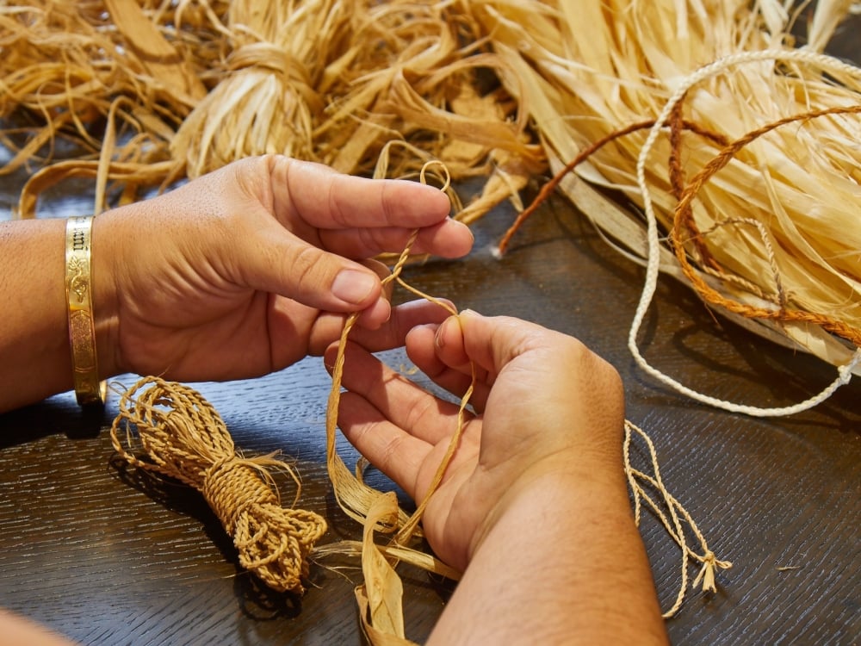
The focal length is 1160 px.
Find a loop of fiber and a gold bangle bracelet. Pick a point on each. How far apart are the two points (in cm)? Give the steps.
Loop of fiber: pixel (219, 477), depth: about 40.1 cm
Gold bangle bracelet: pixel (81, 311), depth: about 43.4 cm
Offset across the image: about 8.2 cm
Depth offset = 43.4 - 40.1 = 3.3 cm
Distance = sqrt(offset across the image^2 + depth offset^2) = sqrt(8.2^2 + 3.3^2) = 8.8 cm
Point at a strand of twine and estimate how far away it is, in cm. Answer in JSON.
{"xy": [337, 468], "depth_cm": 42.0}
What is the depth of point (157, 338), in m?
0.453
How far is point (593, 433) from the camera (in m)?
0.378
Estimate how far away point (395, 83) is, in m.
0.569
